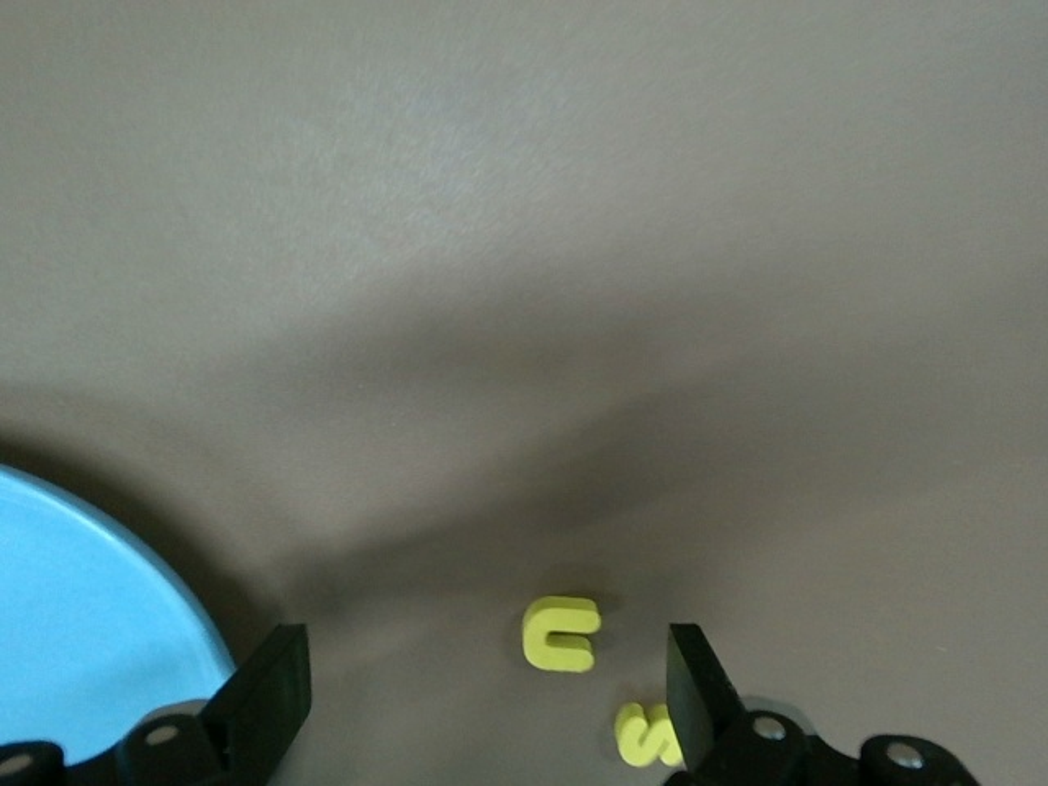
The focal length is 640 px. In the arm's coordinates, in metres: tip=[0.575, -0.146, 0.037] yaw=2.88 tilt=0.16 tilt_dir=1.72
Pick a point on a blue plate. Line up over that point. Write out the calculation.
Blue plate: pixel (107, 639)
Spot straight below the gripper: (488, 559)
Error right in the picture ≈ -0.120 m
Error up in the picture ≈ -0.018 m
Picture right, in the arm's axes = (cos(yaw), sin(yaw)) = (cos(2.88), sin(2.88)) = (-0.966, 0.259)
Picture up, in the arm's axes = (-sin(yaw), cos(yaw)) = (-0.259, -0.966)
Move = error right × picture right + error up × picture up = -0.120 × (-0.966, 0.259) + (-0.018) × (-0.259, -0.966) = (0.121, -0.014) m
Target = tip + move = (0.575, -0.146) + (0.121, -0.014) = (0.696, -0.160) m
Length of the move = √(0.121² + (-0.014)²) = 0.122 m
Lined up to begin with (within 0.02 m)? 0.122 ≥ 0.02, so no
